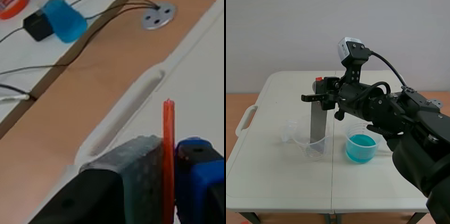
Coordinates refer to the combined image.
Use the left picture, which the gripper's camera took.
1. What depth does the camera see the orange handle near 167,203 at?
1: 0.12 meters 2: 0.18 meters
1: 0.12 meters
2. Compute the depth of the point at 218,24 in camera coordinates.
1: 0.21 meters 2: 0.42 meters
2: 0.42 meters
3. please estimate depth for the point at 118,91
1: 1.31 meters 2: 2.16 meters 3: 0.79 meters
3: 0.79 meters
